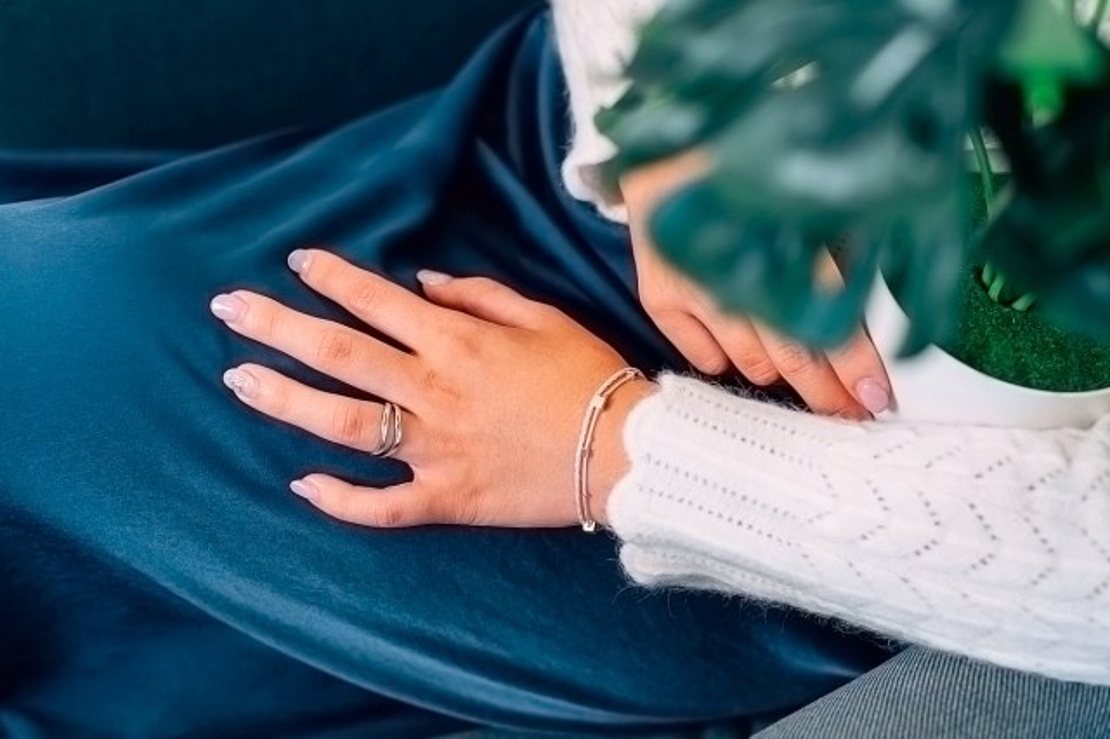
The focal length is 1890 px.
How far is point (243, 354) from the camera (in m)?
0.782
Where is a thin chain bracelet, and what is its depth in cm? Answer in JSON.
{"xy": [588, 441], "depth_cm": 75.0}
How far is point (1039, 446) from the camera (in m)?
0.679
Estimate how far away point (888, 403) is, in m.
0.718
